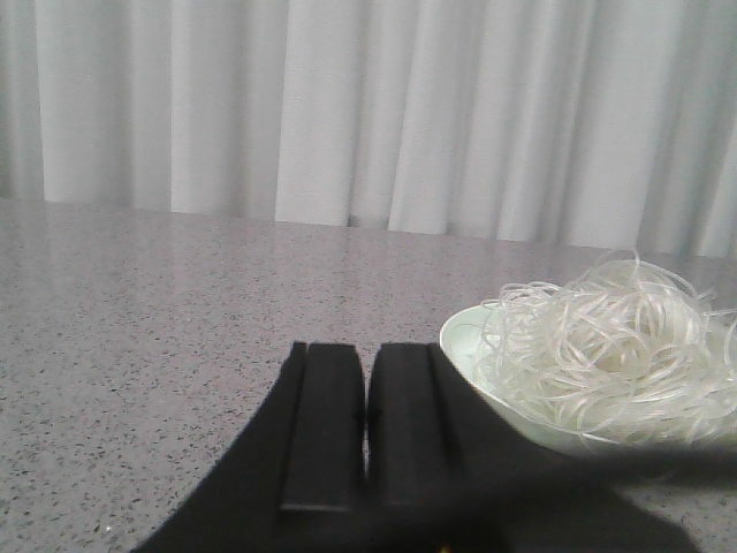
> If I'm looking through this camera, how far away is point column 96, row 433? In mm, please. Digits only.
276
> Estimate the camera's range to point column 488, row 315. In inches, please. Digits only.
16.7
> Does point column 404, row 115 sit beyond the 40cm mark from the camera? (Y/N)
Y
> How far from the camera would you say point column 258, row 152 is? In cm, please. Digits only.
72.4
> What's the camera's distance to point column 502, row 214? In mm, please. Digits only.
727
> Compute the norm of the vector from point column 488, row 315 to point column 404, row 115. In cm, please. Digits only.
34.1
